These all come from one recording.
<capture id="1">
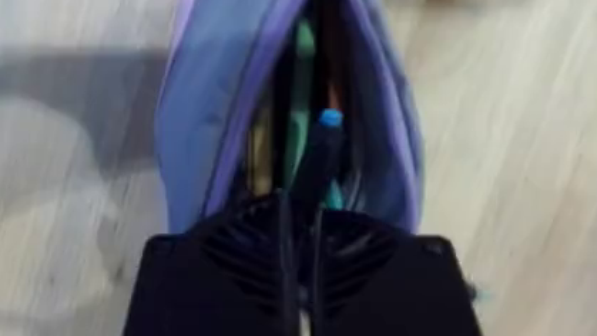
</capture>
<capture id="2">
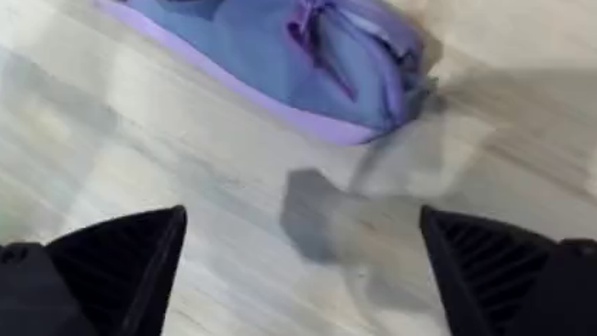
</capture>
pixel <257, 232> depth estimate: 35.7 cm
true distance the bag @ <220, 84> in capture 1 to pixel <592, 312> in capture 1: 34.0 cm
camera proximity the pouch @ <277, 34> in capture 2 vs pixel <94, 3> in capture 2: the pouch @ <277, 34> in capture 2
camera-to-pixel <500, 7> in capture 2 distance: 29.5 cm
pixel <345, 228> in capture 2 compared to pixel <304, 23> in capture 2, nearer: pixel <304, 23> in capture 2
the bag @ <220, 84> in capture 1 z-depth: 20.8 cm
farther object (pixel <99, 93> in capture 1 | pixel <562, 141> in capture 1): pixel <562, 141> in capture 1
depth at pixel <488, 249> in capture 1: 35.0 cm
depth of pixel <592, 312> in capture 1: 38.9 cm
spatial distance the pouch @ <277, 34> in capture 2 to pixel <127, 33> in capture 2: 15.3 cm
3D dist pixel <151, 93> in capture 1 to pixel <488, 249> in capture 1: 23.8 cm
